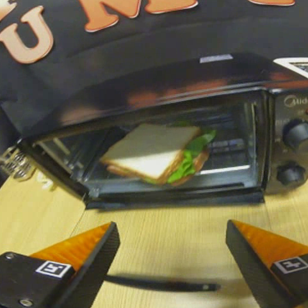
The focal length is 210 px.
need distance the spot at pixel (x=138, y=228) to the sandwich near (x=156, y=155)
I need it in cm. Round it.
I'd say 15 cm.

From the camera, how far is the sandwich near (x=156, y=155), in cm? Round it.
The depth is 26 cm.

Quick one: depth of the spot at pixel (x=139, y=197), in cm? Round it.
I'd say 32 cm.

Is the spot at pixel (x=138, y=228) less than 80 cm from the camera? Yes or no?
Yes.

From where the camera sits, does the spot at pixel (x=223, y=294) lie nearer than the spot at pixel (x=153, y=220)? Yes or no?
Yes.

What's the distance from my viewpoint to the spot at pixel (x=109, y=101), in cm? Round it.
It's roughly 25 cm from the lens.

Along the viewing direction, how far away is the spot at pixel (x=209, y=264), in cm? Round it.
Close to 23 cm.

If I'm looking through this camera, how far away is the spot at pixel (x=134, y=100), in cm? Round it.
Maybe 22 cm.

